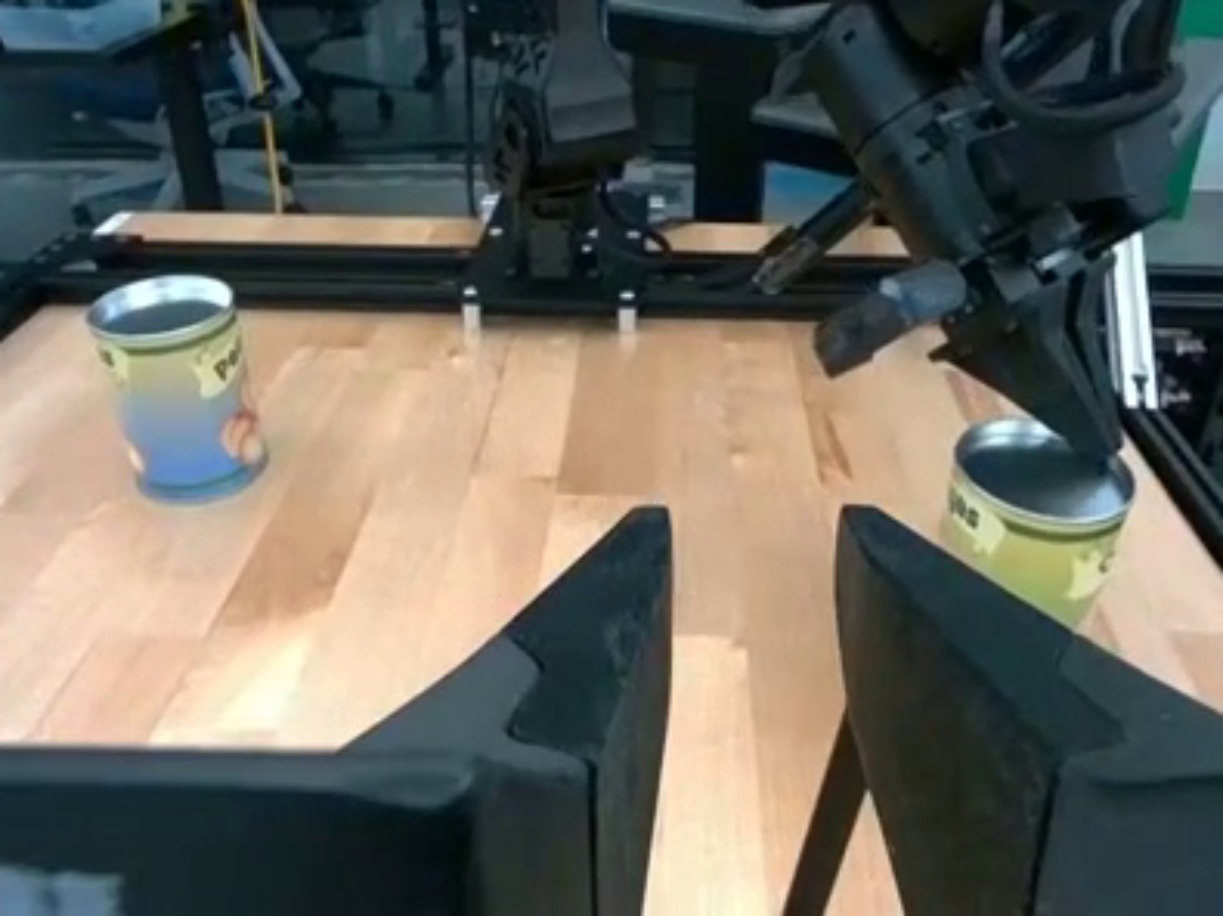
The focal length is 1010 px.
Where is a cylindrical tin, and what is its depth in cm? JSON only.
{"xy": [162, 317], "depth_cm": 49.2}
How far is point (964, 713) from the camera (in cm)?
7.1
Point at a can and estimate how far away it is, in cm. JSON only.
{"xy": [1041, 499], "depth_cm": 37.6}
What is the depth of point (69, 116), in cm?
341.4
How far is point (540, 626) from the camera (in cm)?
7.6
